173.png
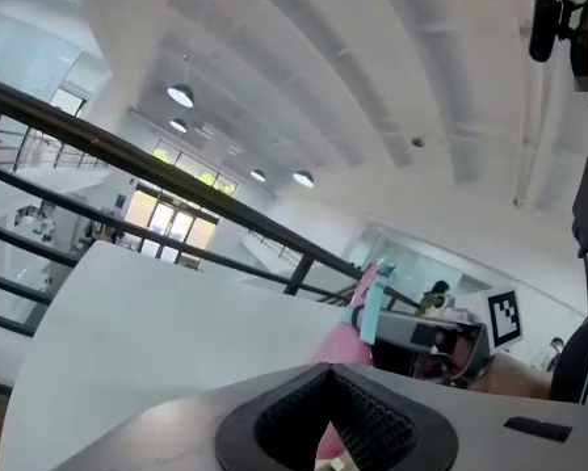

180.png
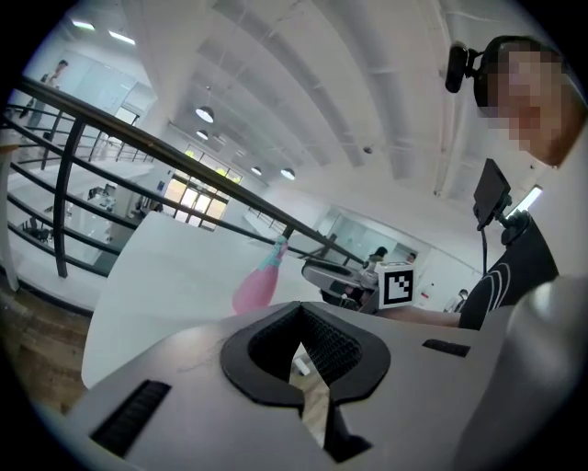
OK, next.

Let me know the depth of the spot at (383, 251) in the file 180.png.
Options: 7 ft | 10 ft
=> 10 ft
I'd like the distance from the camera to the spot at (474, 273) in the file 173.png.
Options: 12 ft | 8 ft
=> 12 ft
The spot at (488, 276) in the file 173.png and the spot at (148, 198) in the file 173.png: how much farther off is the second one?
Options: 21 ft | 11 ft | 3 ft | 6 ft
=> 11 ft
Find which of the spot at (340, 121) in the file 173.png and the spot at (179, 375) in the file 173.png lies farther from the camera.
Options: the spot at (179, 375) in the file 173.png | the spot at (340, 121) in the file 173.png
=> the spot at (340, 121) in the file 173.png
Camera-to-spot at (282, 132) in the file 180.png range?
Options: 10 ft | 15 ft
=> 15 ft
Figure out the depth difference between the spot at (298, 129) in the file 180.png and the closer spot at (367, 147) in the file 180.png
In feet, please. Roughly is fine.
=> 6 ft.
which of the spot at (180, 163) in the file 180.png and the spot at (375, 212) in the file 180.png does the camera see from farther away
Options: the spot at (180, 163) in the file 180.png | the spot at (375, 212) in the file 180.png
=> the spot at (375, 212) in the file 180.png
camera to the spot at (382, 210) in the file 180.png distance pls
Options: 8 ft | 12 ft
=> 12 ft
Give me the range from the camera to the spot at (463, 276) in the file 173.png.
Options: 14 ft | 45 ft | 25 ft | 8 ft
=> 14 ft
